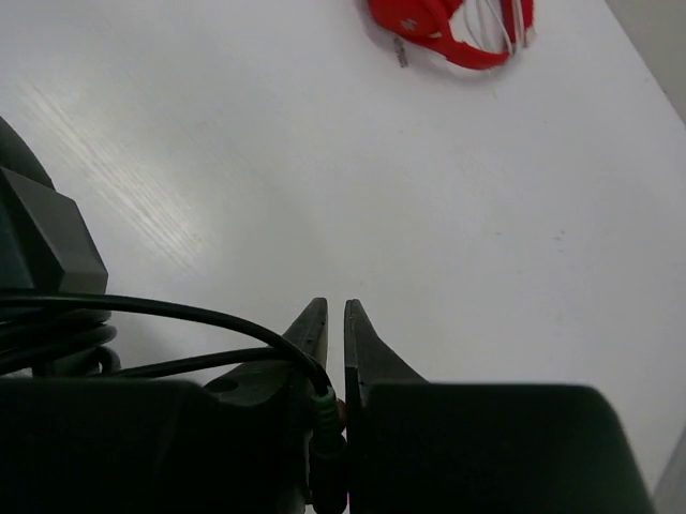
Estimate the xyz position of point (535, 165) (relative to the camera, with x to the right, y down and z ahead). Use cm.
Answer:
(20.1, -9.7, 45.9)

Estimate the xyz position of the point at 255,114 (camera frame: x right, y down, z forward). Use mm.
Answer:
(-81, -117, 350)

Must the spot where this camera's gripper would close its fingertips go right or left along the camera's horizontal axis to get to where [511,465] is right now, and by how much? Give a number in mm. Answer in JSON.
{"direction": "right", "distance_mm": 17}

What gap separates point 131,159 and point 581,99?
1.607 ft

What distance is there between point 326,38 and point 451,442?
41.0 centimetres

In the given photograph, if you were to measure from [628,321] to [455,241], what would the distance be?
25.6 centimetres

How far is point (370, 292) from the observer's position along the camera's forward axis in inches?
14.62

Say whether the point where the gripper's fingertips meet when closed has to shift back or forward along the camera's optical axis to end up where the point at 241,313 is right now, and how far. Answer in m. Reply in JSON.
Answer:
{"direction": "forward", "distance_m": 0.181}

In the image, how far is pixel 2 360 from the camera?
2.38 inches

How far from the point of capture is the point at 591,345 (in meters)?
0.463

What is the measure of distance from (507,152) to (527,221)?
7.6 cm

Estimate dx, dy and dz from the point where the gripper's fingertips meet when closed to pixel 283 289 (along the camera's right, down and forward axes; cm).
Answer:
(-5.0, 1.0, 19.4)

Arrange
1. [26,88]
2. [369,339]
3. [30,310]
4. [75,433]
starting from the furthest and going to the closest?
[26,88] > [369,339] > [30,310] > [75,433]

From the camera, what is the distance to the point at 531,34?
0.437 metres

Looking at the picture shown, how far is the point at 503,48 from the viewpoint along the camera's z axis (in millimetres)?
456

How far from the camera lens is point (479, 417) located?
1.25 inches

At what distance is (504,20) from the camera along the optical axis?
17.97 inches

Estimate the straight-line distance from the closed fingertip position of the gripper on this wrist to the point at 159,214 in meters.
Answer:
0.222

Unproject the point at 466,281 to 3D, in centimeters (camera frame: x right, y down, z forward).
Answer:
(11.1, 2.6, 41.0)

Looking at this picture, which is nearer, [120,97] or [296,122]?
[120,97]

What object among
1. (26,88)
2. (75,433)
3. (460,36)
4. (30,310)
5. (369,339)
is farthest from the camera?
(460,36)

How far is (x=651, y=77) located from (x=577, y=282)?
12.40 inches

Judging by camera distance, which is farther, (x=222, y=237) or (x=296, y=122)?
(x=296, y=122)

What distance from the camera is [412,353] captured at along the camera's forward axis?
1.248ft

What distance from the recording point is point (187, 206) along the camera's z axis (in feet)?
1.059
